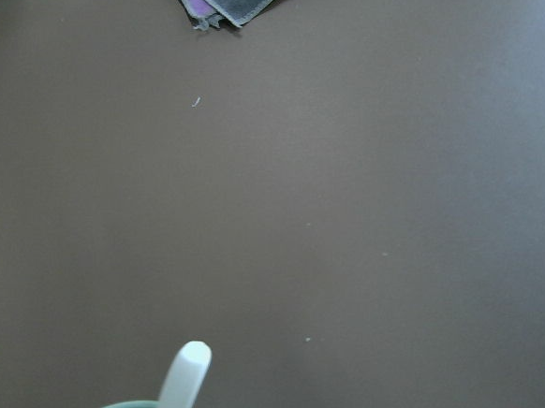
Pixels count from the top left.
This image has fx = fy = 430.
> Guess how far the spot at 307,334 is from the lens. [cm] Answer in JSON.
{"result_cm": 28.0}
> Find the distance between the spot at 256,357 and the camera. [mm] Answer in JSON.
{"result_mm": 278}
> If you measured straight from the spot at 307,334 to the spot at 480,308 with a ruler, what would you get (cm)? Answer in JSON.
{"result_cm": 11.1}
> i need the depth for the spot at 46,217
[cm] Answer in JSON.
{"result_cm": 33.6}
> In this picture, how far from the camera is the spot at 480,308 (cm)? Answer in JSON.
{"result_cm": 27.6}
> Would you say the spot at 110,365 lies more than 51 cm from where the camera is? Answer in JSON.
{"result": false}
